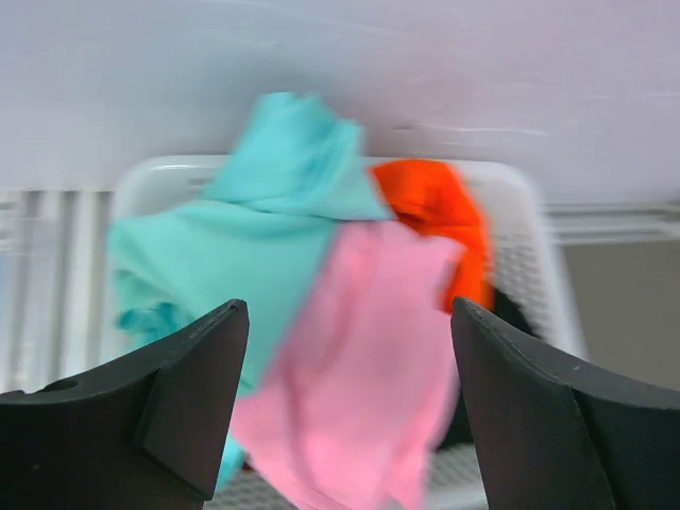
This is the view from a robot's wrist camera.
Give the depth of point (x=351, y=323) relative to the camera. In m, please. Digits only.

0.263

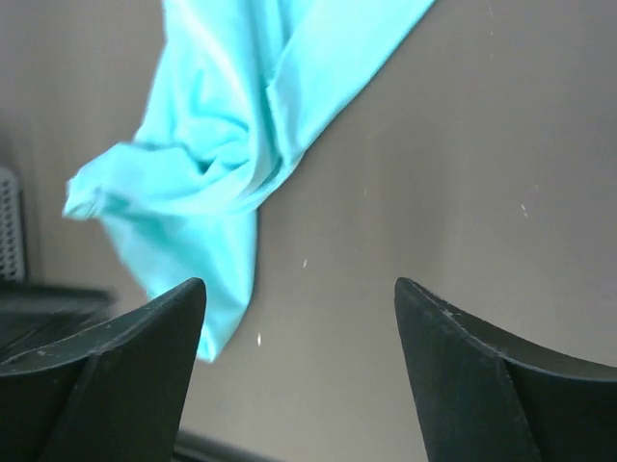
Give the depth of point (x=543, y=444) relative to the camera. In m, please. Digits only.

0.061

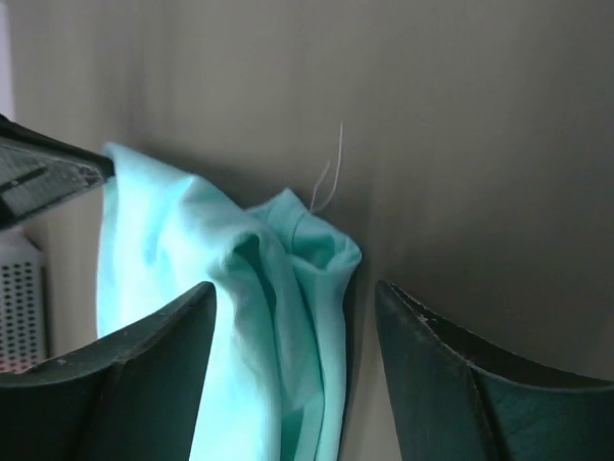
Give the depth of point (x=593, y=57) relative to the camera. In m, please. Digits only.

0.100

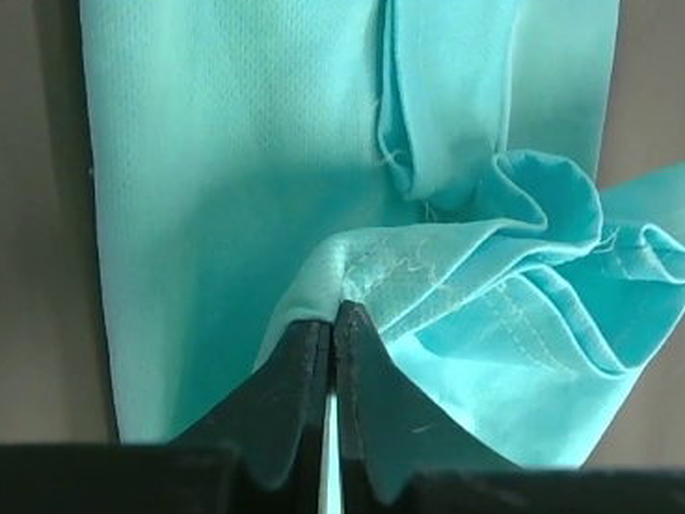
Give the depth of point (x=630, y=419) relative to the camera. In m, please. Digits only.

0.466

